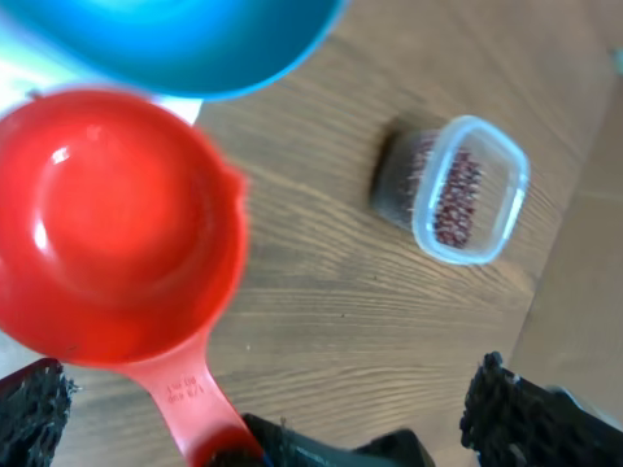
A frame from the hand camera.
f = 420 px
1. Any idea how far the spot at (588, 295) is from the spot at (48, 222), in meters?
Approx. 0.856 meters
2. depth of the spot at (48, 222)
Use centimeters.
Approx. 9.2 centimeters
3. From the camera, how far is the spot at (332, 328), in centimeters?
Approx. 41.6 centimeters
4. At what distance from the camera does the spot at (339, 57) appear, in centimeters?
Approx. 33.0 centimeters
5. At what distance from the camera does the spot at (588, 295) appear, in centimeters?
Approx. 75.5 centimeters
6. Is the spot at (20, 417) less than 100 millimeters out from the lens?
Yes
